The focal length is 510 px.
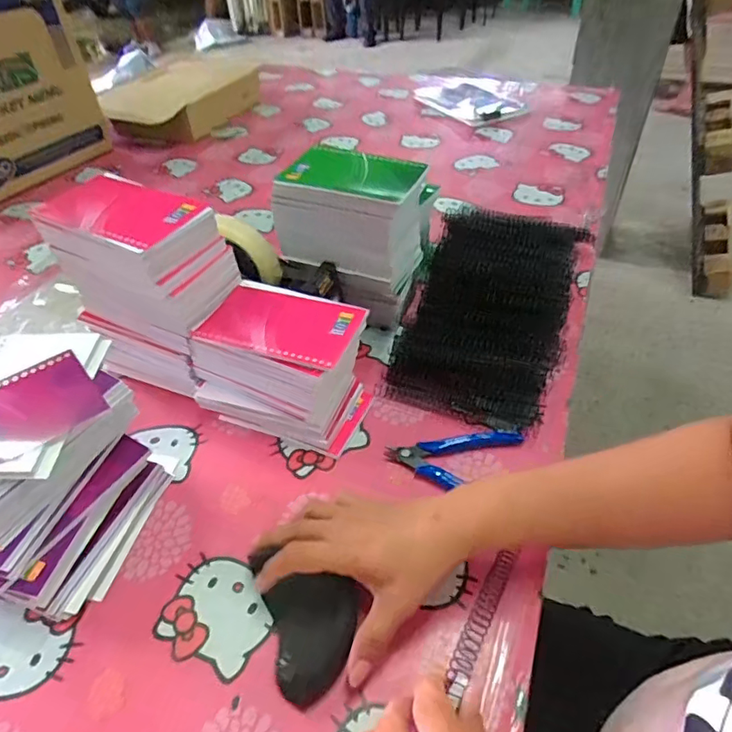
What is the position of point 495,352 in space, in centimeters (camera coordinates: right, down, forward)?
(13.3, -1.4, 52.4)

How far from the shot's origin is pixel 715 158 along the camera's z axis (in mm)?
1682

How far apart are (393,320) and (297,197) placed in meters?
0.170

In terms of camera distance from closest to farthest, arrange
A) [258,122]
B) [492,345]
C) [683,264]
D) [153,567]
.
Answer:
[153,567] < [492,345] < [258,122] < [683,264]

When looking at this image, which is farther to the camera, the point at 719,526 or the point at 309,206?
the point at 309,206

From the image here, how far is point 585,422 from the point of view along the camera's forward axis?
1.578 m

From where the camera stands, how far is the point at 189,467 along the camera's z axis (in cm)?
46.8

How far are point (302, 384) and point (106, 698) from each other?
0.820 ft

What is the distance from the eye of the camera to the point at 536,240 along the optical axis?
60.9 centimetres

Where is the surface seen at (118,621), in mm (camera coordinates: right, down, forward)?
(-179, 185, 369)

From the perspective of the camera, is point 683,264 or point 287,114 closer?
point 287,114

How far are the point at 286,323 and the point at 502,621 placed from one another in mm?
286

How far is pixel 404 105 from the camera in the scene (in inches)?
44.62

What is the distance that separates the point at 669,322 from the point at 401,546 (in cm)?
187.9

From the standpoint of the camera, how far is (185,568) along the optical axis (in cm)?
39.7

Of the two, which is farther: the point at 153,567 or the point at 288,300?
the point at 288,300

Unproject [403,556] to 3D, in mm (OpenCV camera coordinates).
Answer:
(25, 124, 334)

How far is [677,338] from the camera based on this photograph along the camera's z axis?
1.781m

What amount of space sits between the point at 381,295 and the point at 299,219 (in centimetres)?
11.7

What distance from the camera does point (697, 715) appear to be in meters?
0.271

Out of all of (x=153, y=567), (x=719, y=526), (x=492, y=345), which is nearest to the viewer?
(x=719, y=526)

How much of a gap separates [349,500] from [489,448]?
0.150 m

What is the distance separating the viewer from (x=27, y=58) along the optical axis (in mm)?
818
